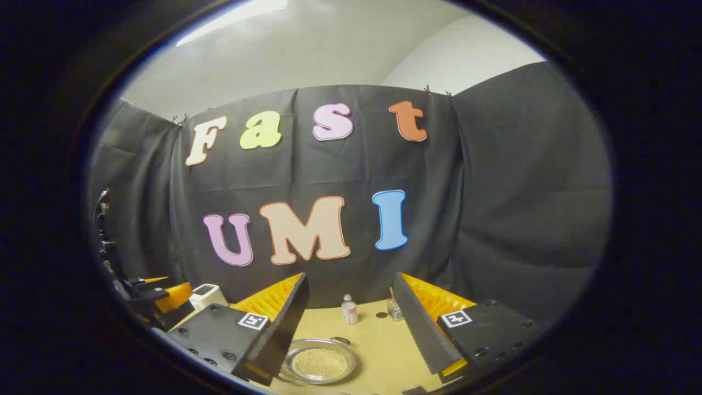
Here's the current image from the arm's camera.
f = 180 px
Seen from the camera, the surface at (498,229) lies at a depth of 22.8 inches.
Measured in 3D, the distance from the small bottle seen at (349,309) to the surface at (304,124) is 36.9 inches.
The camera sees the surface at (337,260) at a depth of 30.1 inches.
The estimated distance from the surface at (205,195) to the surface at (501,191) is 52.6 inches.
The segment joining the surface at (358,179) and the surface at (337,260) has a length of 17.0 inches.
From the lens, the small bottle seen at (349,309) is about 23.5 inches away.
